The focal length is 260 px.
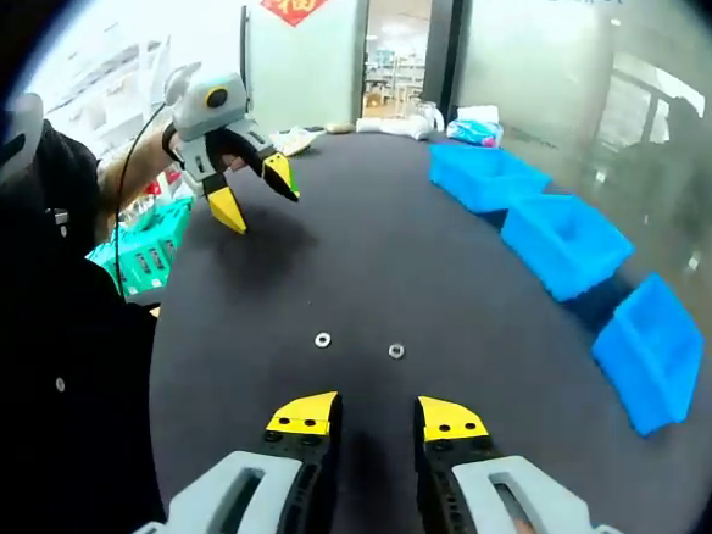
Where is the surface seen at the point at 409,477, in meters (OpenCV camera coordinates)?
(0.025, 0.112, 0.101)

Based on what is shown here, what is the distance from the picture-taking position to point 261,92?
4.258 ft

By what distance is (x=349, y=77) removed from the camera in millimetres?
1324

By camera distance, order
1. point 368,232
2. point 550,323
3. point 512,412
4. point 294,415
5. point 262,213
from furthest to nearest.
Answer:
point 262,213 > point 368,232 > point 550,323 > point 512,412 > point 294,415

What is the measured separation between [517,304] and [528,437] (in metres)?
0.116

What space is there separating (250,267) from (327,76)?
162.6 cm

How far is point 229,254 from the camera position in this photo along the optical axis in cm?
23.5

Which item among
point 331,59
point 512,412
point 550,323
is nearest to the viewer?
point 512,412

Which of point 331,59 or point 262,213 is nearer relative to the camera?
point 262,213

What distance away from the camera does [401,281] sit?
0.209m

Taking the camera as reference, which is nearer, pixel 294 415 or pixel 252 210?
pixel 294 415

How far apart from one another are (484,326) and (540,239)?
0.353ft

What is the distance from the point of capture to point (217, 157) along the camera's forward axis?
244 millimetres

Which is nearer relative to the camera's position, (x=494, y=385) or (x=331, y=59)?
(x=494, y=385)

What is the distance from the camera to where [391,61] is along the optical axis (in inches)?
134.53

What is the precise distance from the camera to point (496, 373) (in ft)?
0.475

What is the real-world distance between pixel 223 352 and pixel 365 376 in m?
0.100

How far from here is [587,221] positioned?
9.52 inches

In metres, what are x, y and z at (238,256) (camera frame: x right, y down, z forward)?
(-0.115, -0.011, 0.233)

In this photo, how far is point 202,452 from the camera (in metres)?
0.104

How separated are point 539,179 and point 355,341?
0.339 meters

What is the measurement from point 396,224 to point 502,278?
0.403 ft

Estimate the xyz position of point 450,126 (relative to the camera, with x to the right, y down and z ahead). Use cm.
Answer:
(24.0, -37.5, 57.4)
